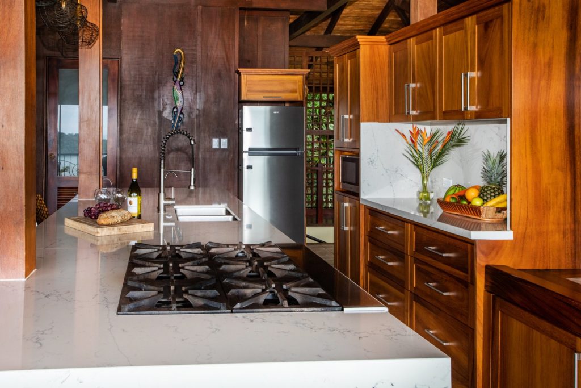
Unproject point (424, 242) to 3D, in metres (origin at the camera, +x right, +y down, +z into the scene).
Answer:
(0.71, 0.26, 3.10)

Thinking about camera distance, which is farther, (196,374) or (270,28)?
(270,28)

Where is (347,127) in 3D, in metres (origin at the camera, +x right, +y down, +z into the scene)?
(0.42, -0.49, 4.37)

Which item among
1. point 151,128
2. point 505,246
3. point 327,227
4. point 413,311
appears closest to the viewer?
point 505,246

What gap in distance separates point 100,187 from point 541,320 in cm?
283

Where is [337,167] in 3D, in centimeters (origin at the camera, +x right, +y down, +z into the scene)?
(38, -21, 471)

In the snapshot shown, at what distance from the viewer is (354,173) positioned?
14.1 ft

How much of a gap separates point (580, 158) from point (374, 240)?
1569 millimetres

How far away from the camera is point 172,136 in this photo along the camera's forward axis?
6070 mm

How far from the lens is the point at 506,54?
2.66 metres

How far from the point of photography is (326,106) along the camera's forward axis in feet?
31.1

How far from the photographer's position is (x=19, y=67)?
1427mm

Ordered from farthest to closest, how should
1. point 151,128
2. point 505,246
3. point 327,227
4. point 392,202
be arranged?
point 327,227
point 151,128
point 392,202
point 505,246

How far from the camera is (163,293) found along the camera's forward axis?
51.9 inches

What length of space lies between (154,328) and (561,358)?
1479 mm

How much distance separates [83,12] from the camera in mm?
3559

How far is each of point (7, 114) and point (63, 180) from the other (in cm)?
527

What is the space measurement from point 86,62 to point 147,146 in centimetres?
230

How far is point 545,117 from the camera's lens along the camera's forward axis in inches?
102

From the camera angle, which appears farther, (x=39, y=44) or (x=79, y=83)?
(x=39, y=44)

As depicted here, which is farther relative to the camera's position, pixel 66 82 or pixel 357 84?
pixel 66 82

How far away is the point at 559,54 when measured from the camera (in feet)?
8.48

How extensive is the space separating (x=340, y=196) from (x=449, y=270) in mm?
1786
